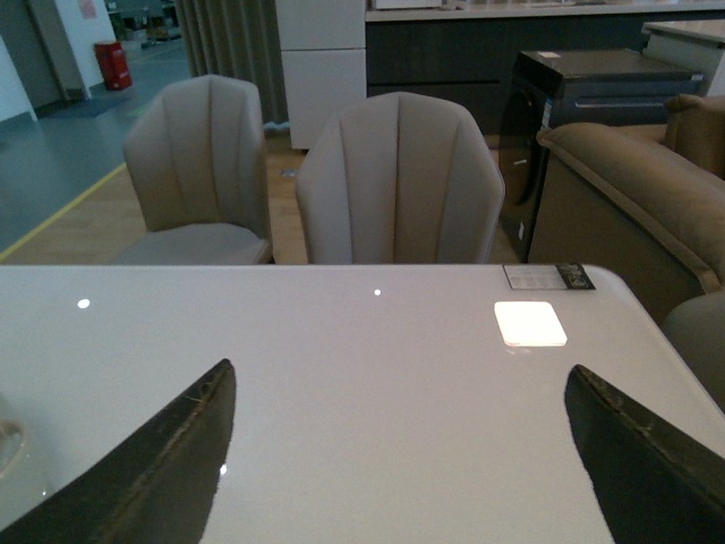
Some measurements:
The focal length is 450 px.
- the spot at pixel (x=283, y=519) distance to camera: 42 centimeters
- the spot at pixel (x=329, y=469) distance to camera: 47 centimeters
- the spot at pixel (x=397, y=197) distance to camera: 104 centimeters
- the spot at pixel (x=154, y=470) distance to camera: 7 centimeters
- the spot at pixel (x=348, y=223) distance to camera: 104 centimeters
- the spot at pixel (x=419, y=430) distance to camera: 52 centimeters
